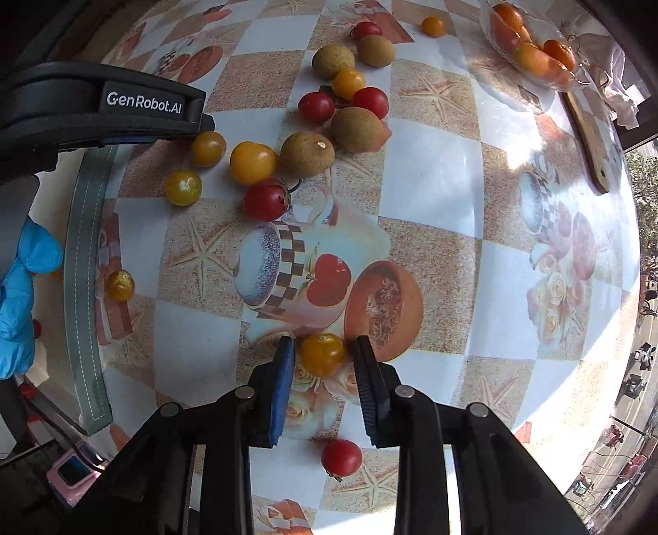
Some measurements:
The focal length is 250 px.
which nearer the yellow tomato at (322,354) vs the spot at (140,298): the yellow tomato at (322,354)
the spot at (337,230) depth value: 12.9 centimetres
lens-to-spot at (261,311) distance: 13.1 centimetres
the red tomato at (341,457) camera range: 11.1 centimetres
the spot at (428,220) distance from lens: 12.5 centimetres
measured depth of the spot at (351,108): 10.7 centimetres
the red tomato at (341,457) to the yellow tomato at (322,354) dist: 6.0 centimetres
sensor-to-spot at (193,231) distance: 13.5 centimetres
